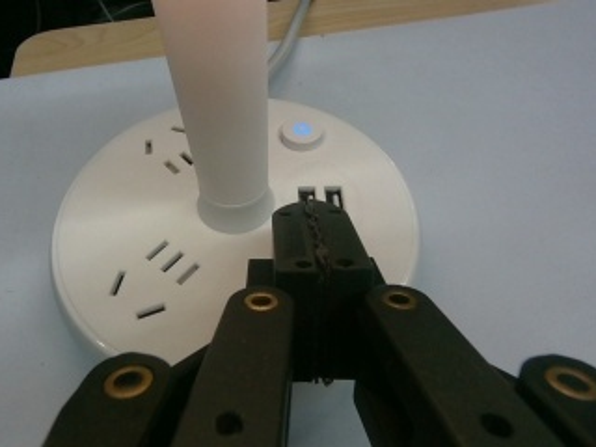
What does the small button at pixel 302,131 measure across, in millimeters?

16

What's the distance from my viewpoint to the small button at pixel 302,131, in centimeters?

14.8

